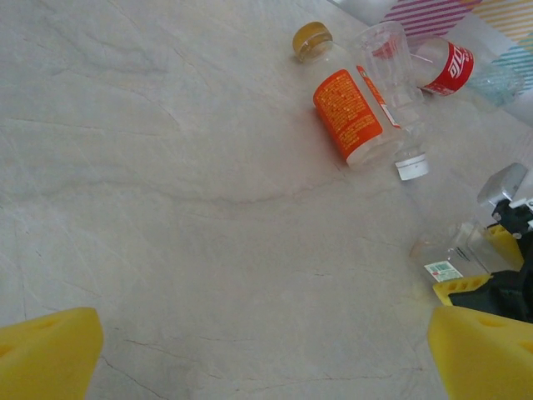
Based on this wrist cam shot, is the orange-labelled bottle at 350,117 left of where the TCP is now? No.
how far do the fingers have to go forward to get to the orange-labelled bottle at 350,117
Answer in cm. About 23.5 cm along the axis.
